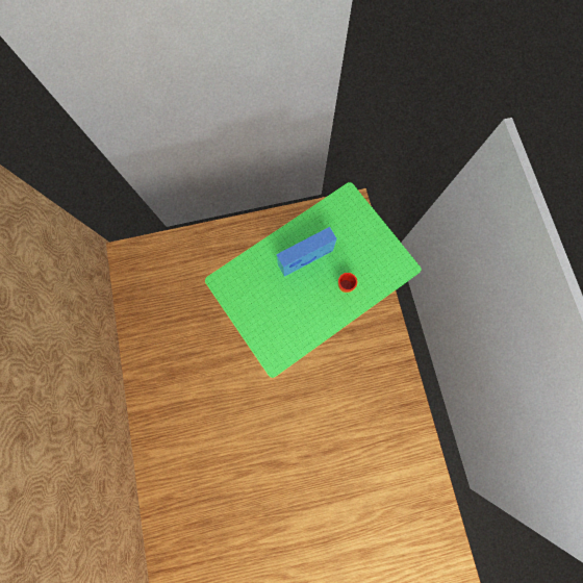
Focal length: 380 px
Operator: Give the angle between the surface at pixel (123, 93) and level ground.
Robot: ~90 degrees
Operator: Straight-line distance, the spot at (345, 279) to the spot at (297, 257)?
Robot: ~16 centimetres
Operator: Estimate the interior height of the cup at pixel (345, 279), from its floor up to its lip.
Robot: ~4 centimetres
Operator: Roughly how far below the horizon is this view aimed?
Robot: ~78 degrees
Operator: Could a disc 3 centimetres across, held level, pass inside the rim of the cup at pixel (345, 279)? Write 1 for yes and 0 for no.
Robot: 1
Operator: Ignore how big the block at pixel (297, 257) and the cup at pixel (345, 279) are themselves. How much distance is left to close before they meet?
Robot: ~7 centimetres
